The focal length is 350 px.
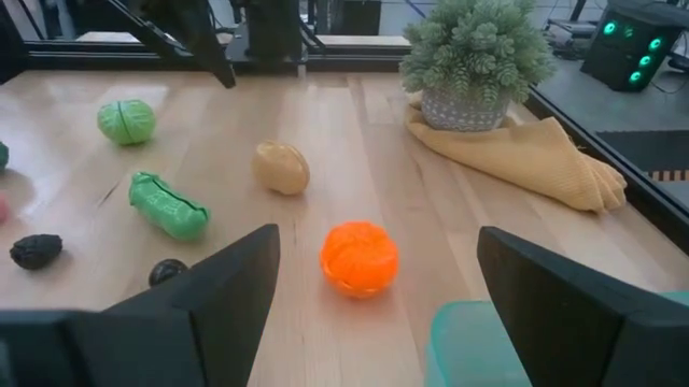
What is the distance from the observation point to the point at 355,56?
558 millimetres

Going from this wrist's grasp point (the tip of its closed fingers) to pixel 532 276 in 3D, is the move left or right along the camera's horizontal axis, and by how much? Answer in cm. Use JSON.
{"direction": "right", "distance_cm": 3.3}

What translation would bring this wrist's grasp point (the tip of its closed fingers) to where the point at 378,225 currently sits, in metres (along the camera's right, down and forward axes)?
(0.019, 0.011, 0.185)

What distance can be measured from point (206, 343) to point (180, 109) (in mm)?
430

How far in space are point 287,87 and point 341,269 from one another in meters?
0.347

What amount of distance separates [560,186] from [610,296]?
0.959 feet

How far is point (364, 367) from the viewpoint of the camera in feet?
0.670

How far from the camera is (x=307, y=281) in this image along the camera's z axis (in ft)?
0.814

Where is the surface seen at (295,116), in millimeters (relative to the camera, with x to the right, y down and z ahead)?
(-59, -91, 433)

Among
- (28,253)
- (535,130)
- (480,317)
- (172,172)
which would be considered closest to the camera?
(480,317)

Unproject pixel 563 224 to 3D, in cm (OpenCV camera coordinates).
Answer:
(19.3, 3.0, 30.4)

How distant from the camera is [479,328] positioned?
0.170 meters

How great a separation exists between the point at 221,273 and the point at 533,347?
73mm

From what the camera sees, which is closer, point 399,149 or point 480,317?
point 480,317

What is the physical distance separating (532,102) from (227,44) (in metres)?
0.469

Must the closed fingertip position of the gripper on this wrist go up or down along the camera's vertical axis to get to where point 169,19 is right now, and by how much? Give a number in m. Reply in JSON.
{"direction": "up", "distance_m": 0.135}

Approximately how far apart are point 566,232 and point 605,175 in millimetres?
66

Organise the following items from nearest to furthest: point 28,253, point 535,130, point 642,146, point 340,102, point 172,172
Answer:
point 28,253, point 172,172, point 535,130, point 340,102, point 642,146

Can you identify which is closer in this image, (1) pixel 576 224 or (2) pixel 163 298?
(2) pixel 163 298

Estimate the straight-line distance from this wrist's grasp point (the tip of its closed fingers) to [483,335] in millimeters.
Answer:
102

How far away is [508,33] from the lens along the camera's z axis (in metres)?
0.312

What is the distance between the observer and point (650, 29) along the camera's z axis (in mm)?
2445

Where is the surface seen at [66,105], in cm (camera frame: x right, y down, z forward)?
(-34.3, -10.5, 42.8)

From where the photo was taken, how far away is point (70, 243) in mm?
263

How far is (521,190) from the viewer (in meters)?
0.338

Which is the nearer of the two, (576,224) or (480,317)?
(480,317)

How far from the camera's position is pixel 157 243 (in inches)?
10.52
